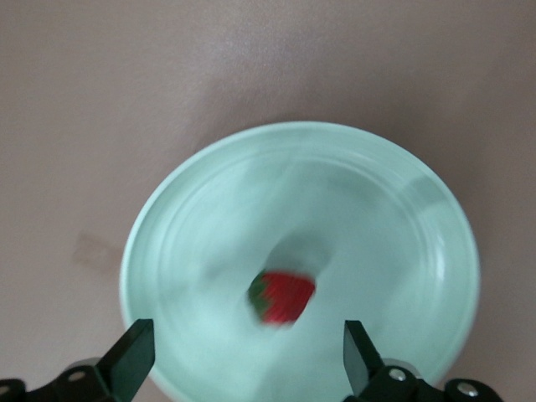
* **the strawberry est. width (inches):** 1.4
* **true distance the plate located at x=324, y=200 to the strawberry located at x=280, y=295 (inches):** 2.3
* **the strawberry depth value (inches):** 6.8
